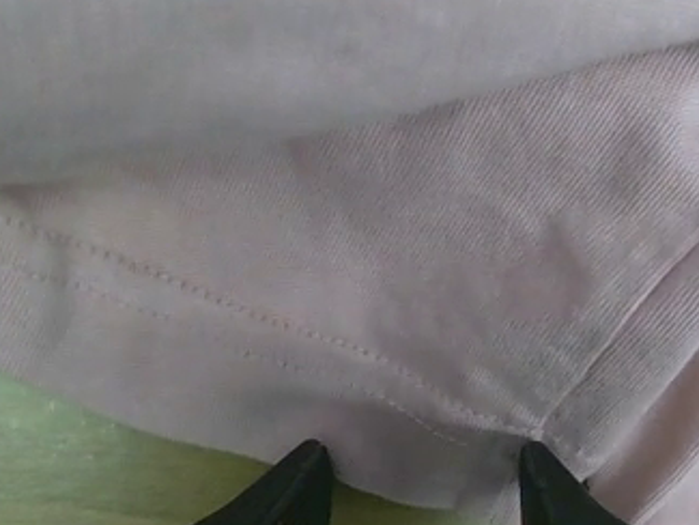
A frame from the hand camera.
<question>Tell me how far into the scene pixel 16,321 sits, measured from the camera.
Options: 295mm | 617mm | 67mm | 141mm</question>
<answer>141mm</answer>
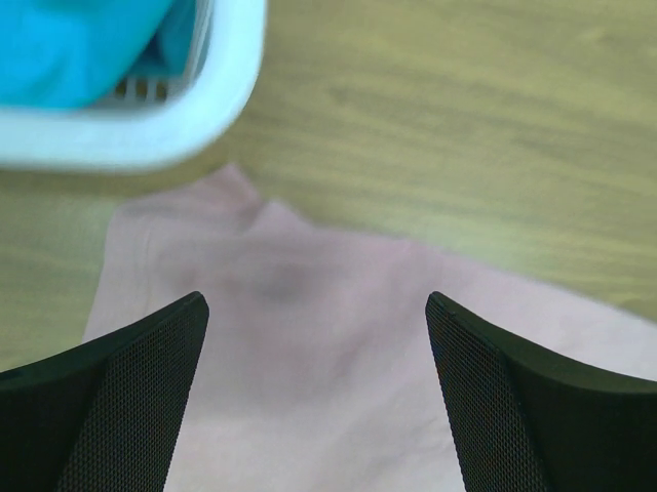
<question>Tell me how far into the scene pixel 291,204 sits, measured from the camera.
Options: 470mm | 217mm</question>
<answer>217mm</answer>
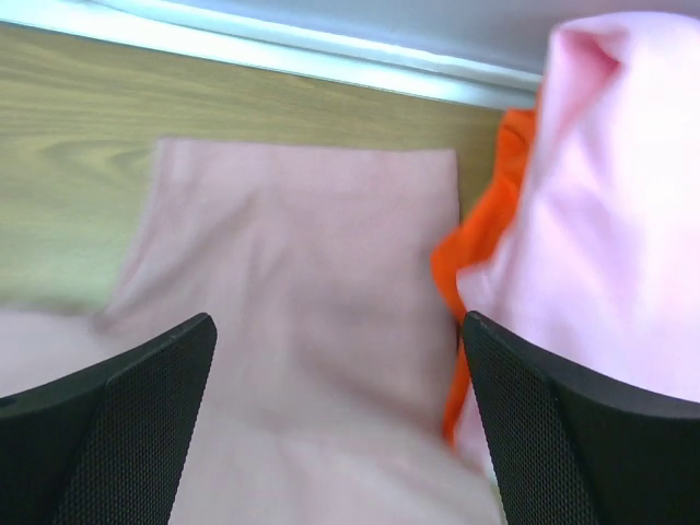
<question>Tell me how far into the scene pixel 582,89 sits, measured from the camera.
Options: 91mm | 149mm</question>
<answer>149mm</answer>
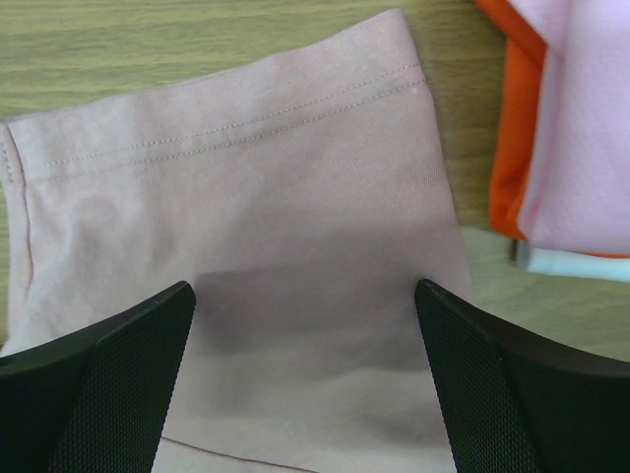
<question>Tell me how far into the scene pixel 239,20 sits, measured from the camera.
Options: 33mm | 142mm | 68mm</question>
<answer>142mm</answer>
